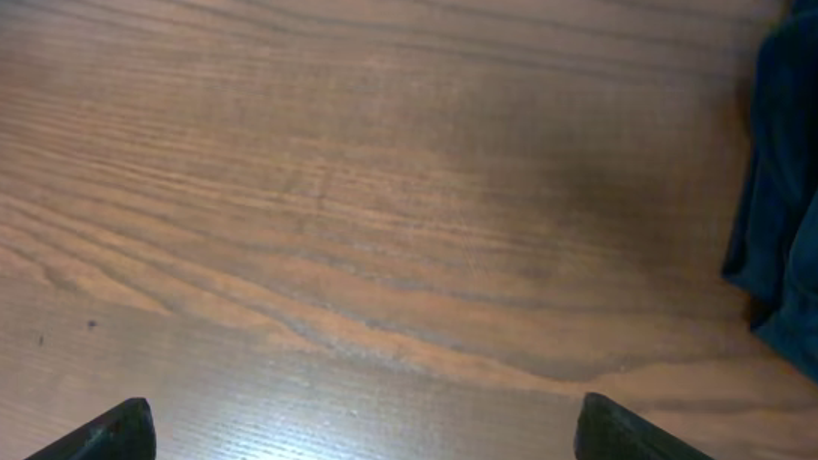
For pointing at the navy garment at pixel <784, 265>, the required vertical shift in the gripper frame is down.
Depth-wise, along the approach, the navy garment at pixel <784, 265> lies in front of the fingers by 14.3 cm.
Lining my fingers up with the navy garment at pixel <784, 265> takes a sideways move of 20.6 cm to the right.
